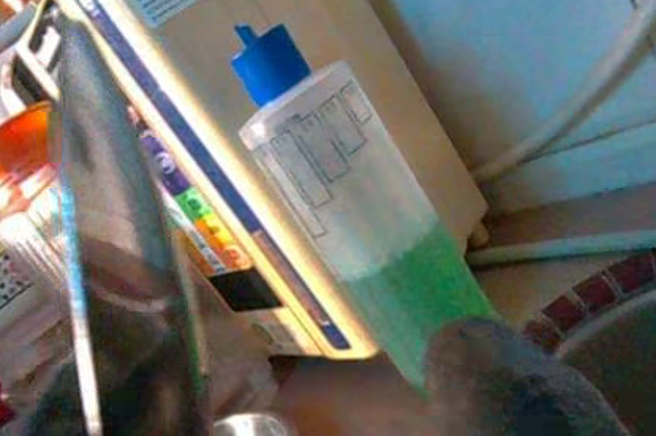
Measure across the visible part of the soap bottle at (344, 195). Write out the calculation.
True size ≈ 5.8 cm
Opposite edges: (301, 225), (402, 158)
Size in the image = √((402 − 301)² + (225 − 158)²) = 121 px
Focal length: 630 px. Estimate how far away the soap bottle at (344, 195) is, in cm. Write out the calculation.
Depth = focal length × true size / size in the image = 630 × 5.8 / 121 = 30.2 cm
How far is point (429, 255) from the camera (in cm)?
30.6
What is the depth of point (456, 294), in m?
0.315
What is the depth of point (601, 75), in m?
0.360
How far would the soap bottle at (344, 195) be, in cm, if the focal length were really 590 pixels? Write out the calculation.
Depth = focal length × true size / size in the image = 590 × 5.8 / 121 = 28.3 cm
